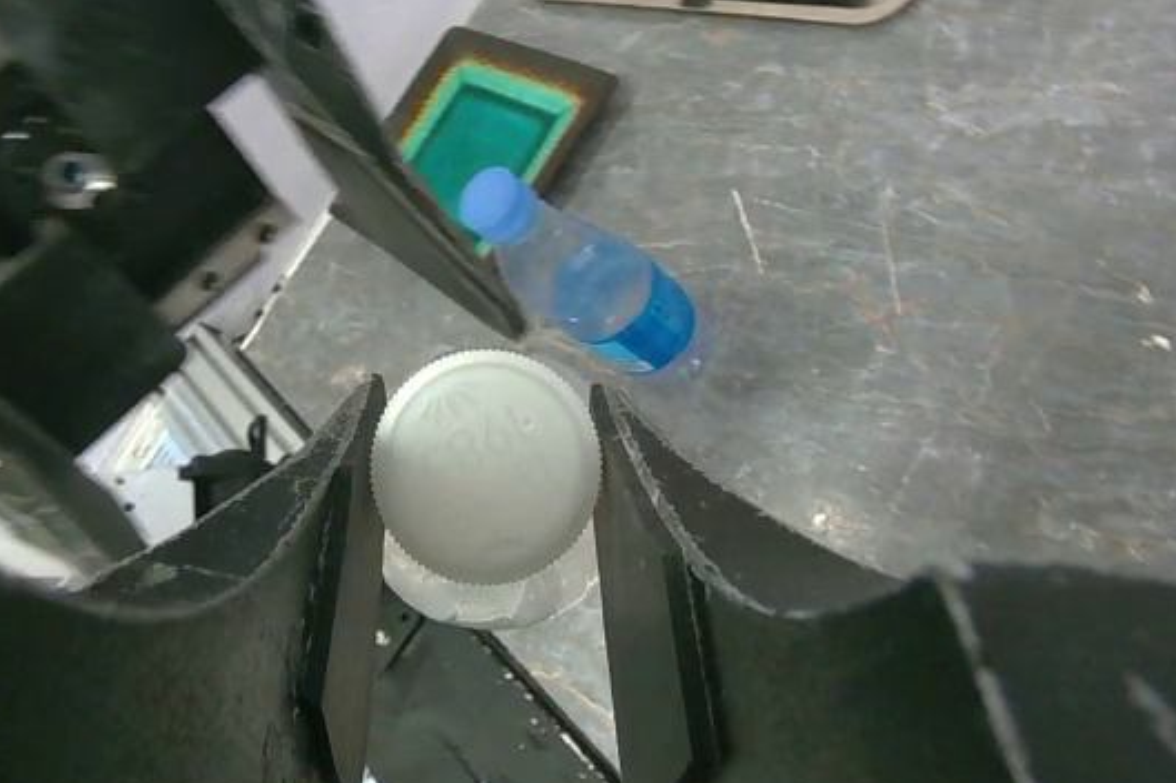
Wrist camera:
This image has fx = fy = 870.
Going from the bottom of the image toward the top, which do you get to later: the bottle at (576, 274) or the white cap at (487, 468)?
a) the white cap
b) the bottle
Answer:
b
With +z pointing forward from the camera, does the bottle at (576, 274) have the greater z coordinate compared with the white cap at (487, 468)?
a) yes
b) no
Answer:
a
